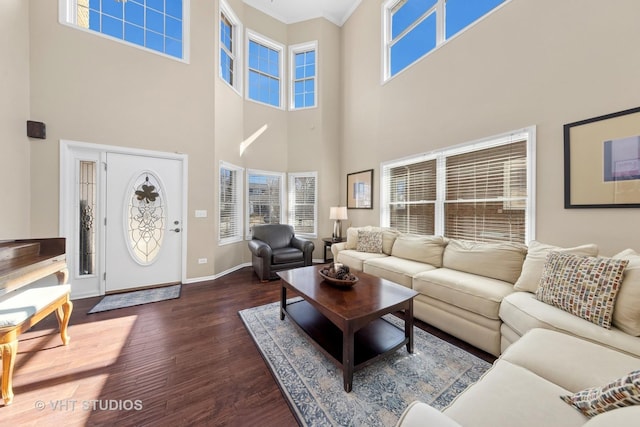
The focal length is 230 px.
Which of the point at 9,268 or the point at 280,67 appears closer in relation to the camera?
the point at 9,268

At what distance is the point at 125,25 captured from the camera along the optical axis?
11.4 ft

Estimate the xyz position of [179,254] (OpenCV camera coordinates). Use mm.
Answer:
(-2301, 671, 3824)

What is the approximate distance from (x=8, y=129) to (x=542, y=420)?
4.93m

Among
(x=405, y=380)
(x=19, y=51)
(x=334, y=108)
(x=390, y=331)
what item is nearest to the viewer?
(x=405, y=380)

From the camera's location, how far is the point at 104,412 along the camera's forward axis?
4.87 feet

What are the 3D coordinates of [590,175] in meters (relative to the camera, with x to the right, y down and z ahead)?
(2.51, -0.35, 2.16)

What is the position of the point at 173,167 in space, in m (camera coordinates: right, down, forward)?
(-2.35, -0.74, 3.75)

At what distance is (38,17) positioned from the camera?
2.92 m

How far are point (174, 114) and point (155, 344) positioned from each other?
3.31 meters

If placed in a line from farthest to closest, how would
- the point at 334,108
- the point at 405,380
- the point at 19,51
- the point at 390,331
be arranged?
the point at 334,108
the point at 19,51
the point at 390,331
the point at 405,380

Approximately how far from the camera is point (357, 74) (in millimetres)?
5035

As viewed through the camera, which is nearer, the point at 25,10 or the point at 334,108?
the point at 25,10

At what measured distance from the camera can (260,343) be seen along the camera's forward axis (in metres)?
2.20

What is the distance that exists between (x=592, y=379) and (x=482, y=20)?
3797mm

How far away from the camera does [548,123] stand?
8.00 feet

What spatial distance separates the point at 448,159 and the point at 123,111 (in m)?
4.77

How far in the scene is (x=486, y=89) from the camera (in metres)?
2.94

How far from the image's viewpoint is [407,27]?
406 cm

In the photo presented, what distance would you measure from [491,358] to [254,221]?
4466 millimetres

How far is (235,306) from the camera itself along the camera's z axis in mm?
3033

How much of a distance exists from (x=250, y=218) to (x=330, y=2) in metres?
4.92

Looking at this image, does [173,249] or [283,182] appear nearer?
[173,249]
